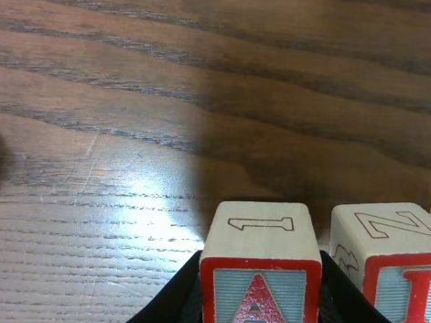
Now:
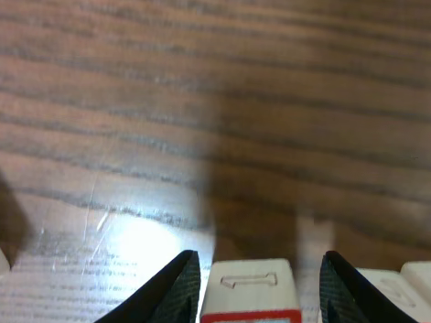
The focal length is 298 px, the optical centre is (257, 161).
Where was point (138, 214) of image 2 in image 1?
[133, 136]
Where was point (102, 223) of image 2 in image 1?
[91, 148]
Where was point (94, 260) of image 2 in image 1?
[87, 190]
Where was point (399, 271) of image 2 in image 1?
[430, 200]
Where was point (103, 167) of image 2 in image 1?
[88, 79]
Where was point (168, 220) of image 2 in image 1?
[168, 143]
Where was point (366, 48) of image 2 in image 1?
out of view
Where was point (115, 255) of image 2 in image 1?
[110, 185]
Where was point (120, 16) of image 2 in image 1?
out of view
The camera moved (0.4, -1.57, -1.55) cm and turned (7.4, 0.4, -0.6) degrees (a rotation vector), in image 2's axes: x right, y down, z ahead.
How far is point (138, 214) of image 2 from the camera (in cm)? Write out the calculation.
In image 1: (133, 136)
Lens distortion: small
Without the rotation = (133, 136) rotated by (-7.4, -0.4, 0.6) degrees = (131, 173)
Parallax in y = 173 − 214 = -41 px
Pixels from centre = 173 − 161 = 12 px
Depth = (focal length × move down − pixels from centre × move ahead) ÷ parallax = (298 × (-1.57) − 12 × (-1.55)) ÷ (-41) = (-467.86 − (-18.6)) ÷ (-41) = -449.26 ÷ (-41) = 11.0 cm
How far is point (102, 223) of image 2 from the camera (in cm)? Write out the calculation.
In image 1: (91, 148)
Lens distortion: small
Without the rotation = (91, 148) rotated by (-7.4, -0.4, 0.6) degrees = (88, 185)
Parallax in y = 185 − 223 = -38 px
Pixels from centre = 185 − 161 = 24 px
Depth = (focal length × move down − pixels from centre × move ahead) ÷ parallax = (298 × (-1.57) − 24 × (-1.55)) ÷ (-38) = (-467.86 − (-37.2)) ÷ (-38) = -430.66 ÷ (-38) = 11.3 cm
